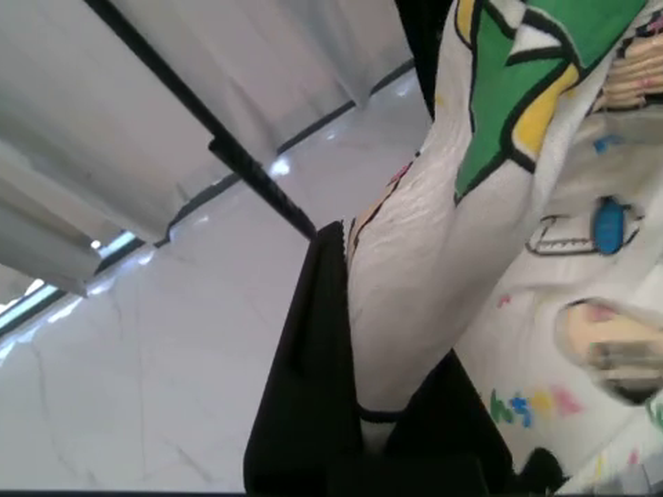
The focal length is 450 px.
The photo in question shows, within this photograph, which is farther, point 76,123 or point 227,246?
point 227,246

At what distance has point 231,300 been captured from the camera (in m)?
1.47

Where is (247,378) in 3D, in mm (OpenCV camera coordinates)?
(-247, 388, 1312)

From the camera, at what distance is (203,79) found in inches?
54.87

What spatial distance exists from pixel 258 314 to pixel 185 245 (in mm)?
491

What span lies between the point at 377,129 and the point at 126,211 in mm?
938

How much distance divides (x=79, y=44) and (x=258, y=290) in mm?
875

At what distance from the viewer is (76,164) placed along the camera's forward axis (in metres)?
1.42

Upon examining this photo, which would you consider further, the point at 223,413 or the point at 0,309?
the point at 0,309

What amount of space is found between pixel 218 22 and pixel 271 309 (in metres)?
0.88

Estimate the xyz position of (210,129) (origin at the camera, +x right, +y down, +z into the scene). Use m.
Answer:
(-0.172, -0.170, 0.629)

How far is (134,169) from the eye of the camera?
155.6cm

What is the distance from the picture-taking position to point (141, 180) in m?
1.60

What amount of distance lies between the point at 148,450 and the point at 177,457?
4.76 inches

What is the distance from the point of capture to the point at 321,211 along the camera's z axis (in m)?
1.48

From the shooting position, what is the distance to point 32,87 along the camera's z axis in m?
1.23

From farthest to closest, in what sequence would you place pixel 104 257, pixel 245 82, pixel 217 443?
1. pixel 104 257
2. pixel 245 82
3. pixel 217 443

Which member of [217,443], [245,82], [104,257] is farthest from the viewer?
[104,257]

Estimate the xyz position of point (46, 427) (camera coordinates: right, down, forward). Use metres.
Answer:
(-1.046, 0.658, 1.571)

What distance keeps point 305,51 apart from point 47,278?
4.008 ft

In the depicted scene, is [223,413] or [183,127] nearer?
[223,413]

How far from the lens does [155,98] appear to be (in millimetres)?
1383

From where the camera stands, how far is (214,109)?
145.7cm
